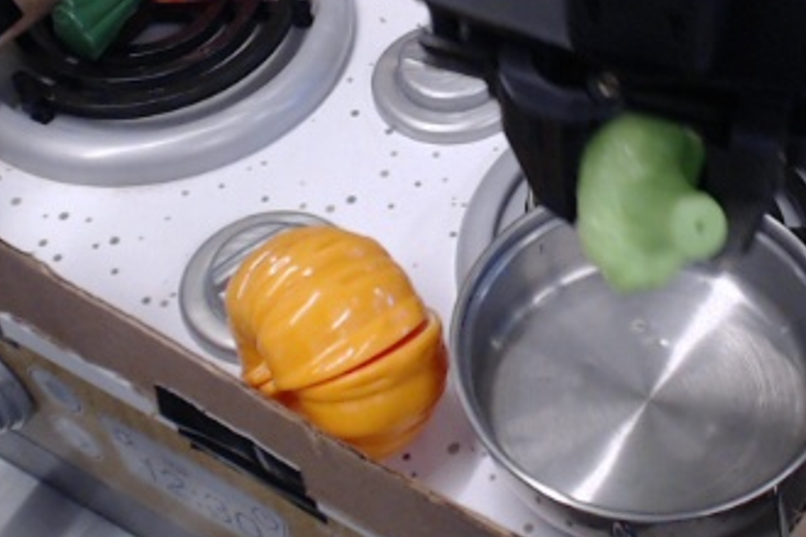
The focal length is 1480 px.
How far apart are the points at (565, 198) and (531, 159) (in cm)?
1.8
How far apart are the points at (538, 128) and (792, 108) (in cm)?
5.4
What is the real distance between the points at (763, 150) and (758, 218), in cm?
2.7
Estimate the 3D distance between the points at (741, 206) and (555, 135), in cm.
4.2
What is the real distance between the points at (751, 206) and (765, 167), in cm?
1.7
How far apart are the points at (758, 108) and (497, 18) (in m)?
0.055
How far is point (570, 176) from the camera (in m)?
0.339
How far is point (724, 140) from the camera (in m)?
0.298
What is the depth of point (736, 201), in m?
0.313
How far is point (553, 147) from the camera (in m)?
0.318
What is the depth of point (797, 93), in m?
0.295
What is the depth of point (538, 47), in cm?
30.5
